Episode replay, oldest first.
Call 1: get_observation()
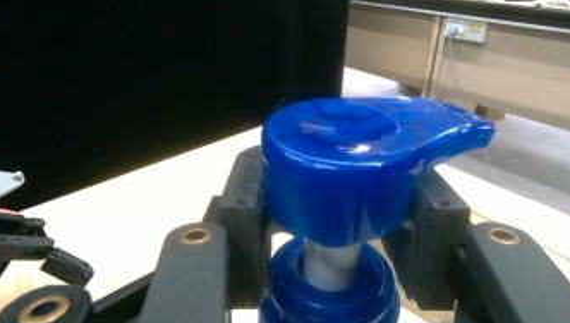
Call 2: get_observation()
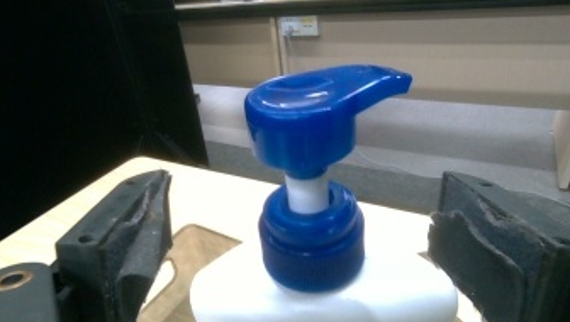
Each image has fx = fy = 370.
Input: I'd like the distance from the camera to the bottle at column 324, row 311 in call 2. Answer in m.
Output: ~0.12 m.
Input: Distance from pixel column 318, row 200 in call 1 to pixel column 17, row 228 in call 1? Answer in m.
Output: ~0.33 m.
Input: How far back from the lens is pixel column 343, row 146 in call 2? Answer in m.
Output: ~0.10 m.
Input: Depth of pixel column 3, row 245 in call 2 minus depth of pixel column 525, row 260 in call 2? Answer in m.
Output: ~0.42 m.
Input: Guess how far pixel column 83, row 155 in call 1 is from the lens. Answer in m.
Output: ~1.26 m.
